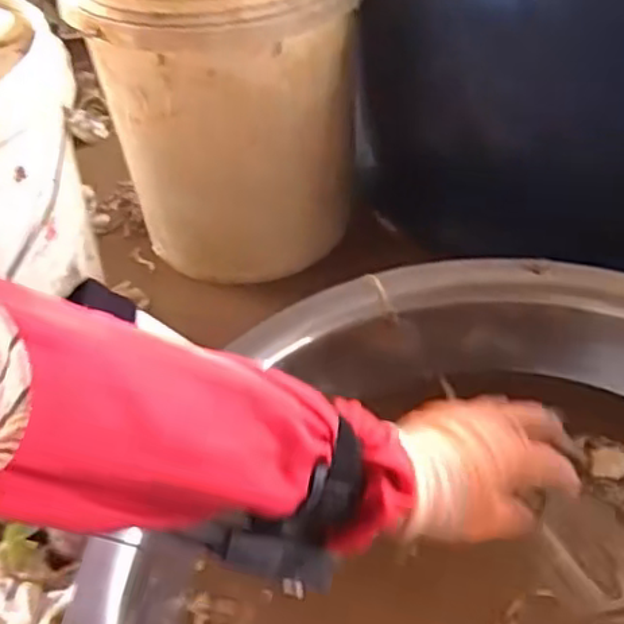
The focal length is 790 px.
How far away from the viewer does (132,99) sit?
0.808 meters

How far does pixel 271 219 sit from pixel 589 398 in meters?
0.375

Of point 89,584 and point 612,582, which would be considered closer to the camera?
point 89,584

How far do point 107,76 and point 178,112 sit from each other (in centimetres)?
9.1

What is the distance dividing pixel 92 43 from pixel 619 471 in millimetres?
640

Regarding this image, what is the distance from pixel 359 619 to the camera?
581 mm

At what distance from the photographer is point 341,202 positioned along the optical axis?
0.975 m

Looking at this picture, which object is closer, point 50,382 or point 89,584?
point 50,382

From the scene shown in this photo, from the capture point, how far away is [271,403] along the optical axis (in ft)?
1.307

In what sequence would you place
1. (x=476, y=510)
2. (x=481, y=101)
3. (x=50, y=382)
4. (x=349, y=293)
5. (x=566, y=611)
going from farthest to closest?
(x=481, y=101) > (x=349, y=293) > (x=566, y=611) > (x=476, y=510) > (x=50, y=382)

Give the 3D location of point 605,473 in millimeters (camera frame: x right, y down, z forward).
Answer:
(237, 130, 647)

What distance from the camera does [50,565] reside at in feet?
2.272

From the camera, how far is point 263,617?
1.922 ft

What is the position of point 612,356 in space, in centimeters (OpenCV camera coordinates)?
(25.9, 3.8, 68.2)

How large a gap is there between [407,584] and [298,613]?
82 millimetres

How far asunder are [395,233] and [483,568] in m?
0.507

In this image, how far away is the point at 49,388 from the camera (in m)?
0.314

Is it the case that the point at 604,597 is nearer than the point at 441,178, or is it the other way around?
the point at 604,597

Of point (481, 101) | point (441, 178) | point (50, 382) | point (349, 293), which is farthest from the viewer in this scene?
point (441, 178)

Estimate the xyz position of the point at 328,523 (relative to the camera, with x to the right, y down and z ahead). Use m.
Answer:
(0.009, 0.115, 0.440)

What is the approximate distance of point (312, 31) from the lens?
2.483 feet

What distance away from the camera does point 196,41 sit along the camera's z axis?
2.337 feet

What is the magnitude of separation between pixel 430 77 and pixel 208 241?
31.2cm
